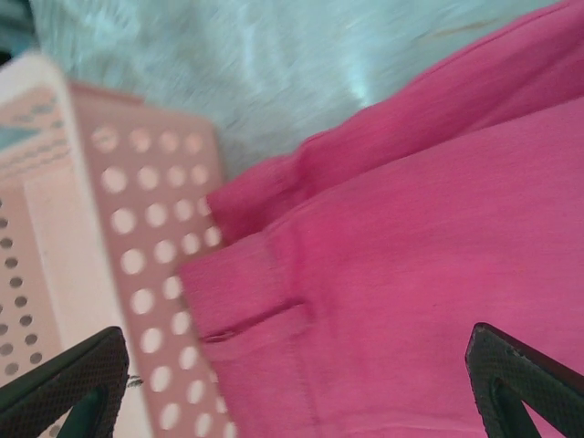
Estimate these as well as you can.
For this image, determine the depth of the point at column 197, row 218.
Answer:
0.160 metres
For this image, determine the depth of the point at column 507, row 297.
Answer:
0.137 metres
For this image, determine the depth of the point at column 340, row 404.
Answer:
0.163 metres
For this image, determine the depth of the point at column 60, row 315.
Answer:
0.276 metres
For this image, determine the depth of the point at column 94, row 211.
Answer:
0.113 metres
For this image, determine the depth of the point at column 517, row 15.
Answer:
0.122 metres
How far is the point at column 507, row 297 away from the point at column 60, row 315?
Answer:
0.301 metres
